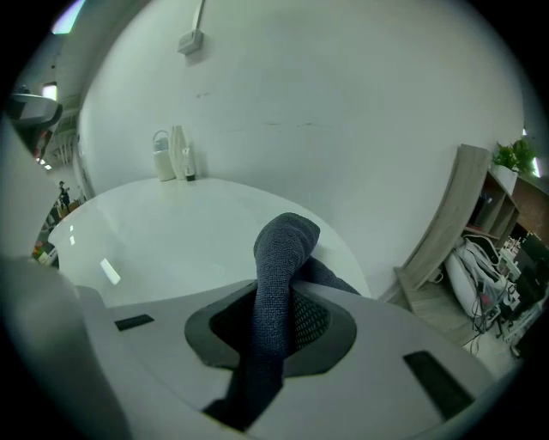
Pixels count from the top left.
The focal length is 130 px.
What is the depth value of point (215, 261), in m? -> ~0.140 meters
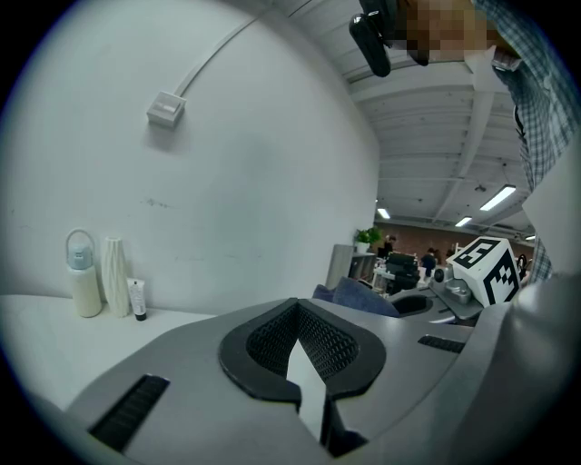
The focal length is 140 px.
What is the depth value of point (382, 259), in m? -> ~3.440 meters
